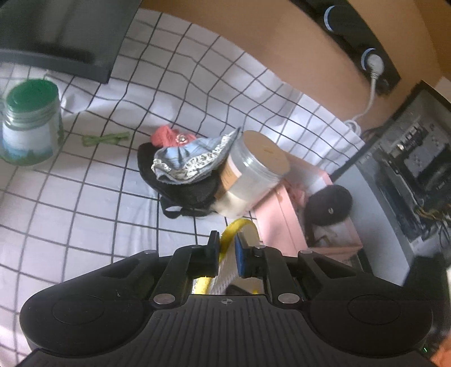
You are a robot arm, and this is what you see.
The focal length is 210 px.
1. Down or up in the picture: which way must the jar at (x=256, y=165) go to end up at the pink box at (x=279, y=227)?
Down
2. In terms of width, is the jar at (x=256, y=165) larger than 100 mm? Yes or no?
No
